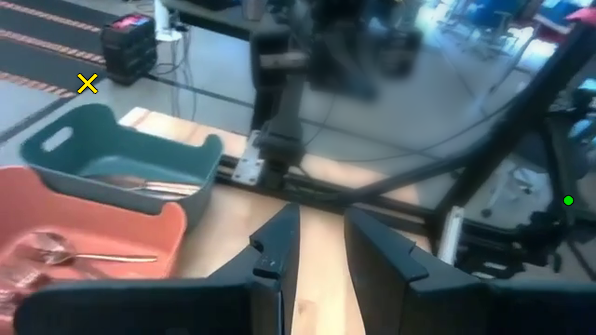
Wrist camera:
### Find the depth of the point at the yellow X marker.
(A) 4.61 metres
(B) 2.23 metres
B

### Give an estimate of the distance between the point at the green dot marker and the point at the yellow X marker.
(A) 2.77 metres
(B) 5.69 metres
A

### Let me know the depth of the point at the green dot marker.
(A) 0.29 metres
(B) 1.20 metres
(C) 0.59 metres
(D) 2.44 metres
C

